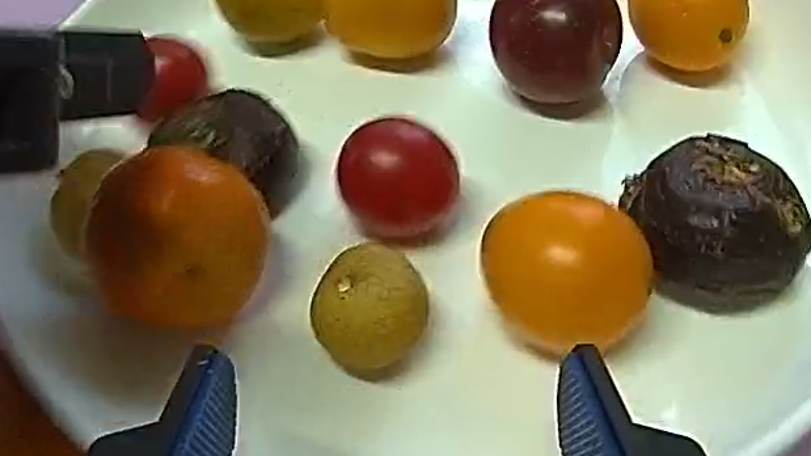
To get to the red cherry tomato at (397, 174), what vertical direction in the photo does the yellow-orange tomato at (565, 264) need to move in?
Up.

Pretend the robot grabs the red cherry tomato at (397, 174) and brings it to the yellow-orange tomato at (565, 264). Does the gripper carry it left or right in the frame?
Right.

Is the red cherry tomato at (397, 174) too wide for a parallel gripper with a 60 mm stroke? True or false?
False.

